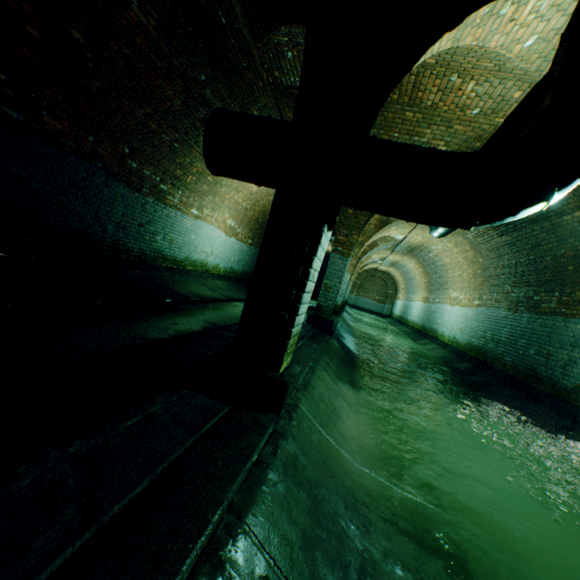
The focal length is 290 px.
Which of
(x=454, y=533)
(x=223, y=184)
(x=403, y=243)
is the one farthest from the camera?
(x=403, y=243)

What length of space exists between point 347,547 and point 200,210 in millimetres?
9237

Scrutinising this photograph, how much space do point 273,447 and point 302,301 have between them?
98 cm

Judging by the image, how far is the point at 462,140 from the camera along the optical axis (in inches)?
207

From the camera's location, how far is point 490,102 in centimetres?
441

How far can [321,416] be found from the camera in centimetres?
250

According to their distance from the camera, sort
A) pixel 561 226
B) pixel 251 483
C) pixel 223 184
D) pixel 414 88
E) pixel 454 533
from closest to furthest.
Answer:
pixel 251 483, pixel 454 533, pixel 414 88, pixel 561 226, pixel 223 184

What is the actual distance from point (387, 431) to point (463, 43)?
4.05 meters

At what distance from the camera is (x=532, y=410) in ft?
18.1

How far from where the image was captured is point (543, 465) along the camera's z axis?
3580mm

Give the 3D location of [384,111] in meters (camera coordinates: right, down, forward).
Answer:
(1.72, -3.23, 5.26)

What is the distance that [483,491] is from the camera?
9.18 ft

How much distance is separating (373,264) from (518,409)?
20.6m

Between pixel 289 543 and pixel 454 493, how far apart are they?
2.19 metres

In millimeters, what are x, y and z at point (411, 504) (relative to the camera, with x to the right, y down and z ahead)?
(868, 1526, 2064)

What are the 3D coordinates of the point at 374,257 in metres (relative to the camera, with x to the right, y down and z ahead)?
(6.06, -2.30, 20.75)

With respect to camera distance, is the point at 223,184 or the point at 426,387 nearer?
the point at 426,387

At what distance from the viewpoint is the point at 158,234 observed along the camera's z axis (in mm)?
7789

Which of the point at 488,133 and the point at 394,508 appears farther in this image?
the point at 488,133

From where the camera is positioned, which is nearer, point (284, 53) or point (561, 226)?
point (284, 53)

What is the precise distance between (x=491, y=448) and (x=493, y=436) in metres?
0.64

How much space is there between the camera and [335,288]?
7031 mm

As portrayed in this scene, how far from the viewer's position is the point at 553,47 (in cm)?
330
